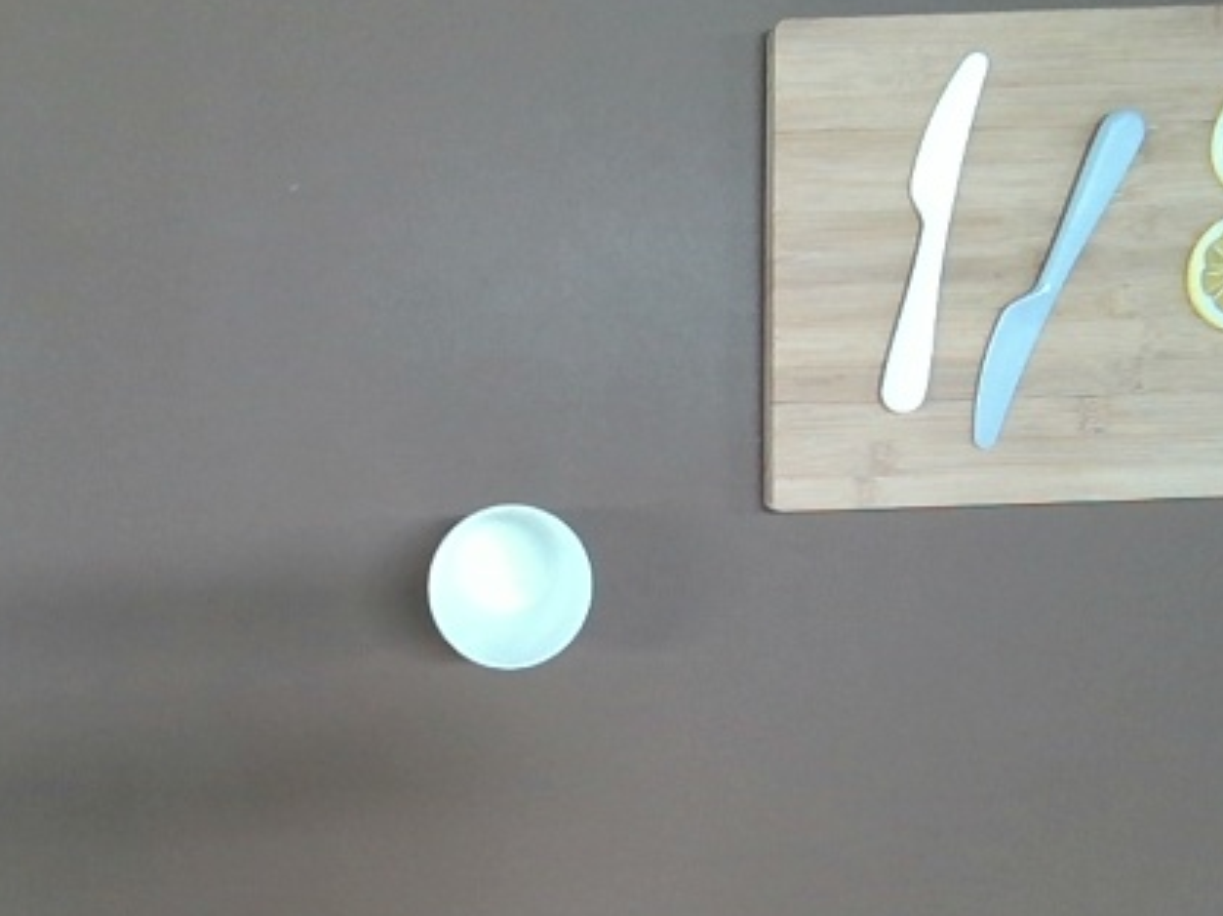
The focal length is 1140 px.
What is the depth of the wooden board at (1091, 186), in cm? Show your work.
Real span ≈ 24.1 cm
Endpoints: (1086, 9), (1102, 500)
Apparent span = sqrt((1102 - 1086)^2 + (500 - 9)^2) = 491 px
Depth = focal length * real span / apparent span = 1140 * 24.1 / 491 = 56.0 cm
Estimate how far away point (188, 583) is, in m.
0.598
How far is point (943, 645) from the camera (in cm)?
61.3
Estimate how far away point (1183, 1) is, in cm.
55.4
